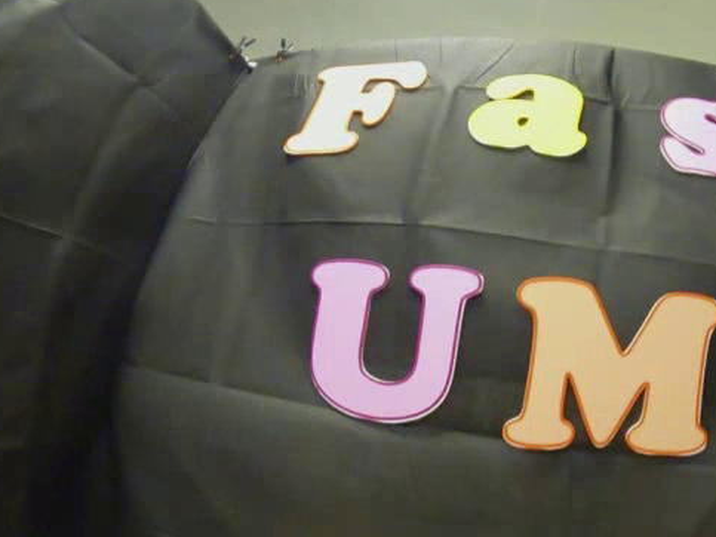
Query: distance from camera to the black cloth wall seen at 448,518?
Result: It's roughly 24.3 inches from the lens.
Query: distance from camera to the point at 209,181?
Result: It's roughly 41.9 inches from the lens.
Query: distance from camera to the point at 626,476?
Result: It's roughly 21.7 inches from the lens.
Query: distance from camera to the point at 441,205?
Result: It's roughly 32.1 inches from the lens.
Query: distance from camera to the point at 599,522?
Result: It's roughly 21.1 inches from the lens.
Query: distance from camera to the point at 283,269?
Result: It's roughly 34.6 inches from the lens.
